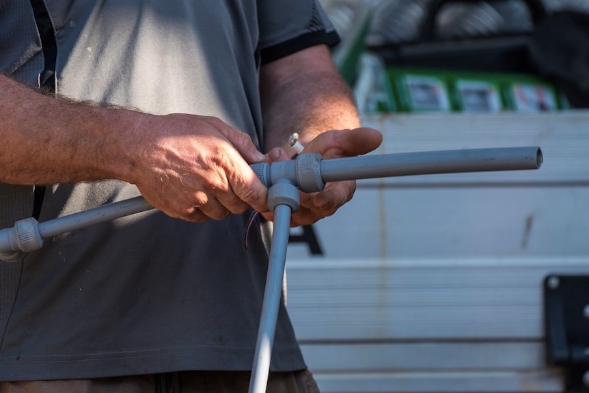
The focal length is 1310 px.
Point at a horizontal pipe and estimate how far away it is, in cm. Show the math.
Position in the image: (431, 163)
Opposite edges: (320, 169), (542, 157)
Size in pixels = √((542 - 320)² + (169 - 157)²) = 222 px
Actual size ≈ 19.0 cm
Depth = focal length · actual size / size in pixels = 1310 · 19.0 / 222 = 112.1 cm
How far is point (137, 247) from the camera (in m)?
1.29
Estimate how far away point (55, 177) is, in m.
1.21
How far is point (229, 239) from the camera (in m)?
1.33
